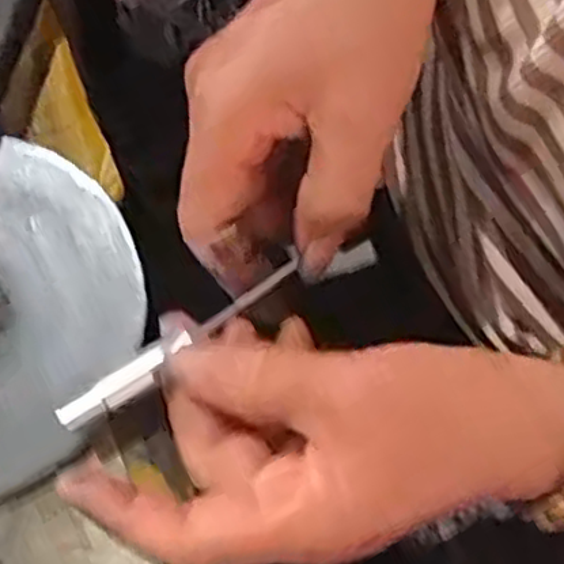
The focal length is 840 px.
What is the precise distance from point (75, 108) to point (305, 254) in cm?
11.1

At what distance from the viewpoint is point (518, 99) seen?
0.936 feet

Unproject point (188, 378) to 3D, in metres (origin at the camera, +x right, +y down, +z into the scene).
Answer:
(-0.031, 0.031, 0.286)

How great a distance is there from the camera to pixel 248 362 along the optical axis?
277 millimetres

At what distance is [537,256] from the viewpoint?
0.369m

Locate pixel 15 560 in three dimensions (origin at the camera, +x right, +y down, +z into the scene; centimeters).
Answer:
(-9.0, 9.4, 30.2)

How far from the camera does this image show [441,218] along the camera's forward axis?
0.403m

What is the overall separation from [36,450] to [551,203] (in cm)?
20.3

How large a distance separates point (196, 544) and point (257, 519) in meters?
0.020

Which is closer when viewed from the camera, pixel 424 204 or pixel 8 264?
pixel 8 264

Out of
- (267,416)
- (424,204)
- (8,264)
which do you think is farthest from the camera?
(424,204)

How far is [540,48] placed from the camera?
0.864 feet

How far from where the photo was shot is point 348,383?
265mm

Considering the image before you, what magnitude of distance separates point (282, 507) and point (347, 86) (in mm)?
135

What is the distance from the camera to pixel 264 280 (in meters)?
0.303

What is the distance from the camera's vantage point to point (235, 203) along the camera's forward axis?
0.283 meters

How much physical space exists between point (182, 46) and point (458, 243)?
0.186m

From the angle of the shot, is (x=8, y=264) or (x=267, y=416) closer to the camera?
(x=267, y=416)

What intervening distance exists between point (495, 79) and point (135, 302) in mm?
154

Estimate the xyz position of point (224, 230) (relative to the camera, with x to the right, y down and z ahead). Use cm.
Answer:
(-1.9, -1.8, 28.6)

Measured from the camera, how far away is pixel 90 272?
1.028 ft

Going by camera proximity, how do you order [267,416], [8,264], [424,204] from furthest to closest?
1. [424,204]
2. [8,264]
3. [267,416]
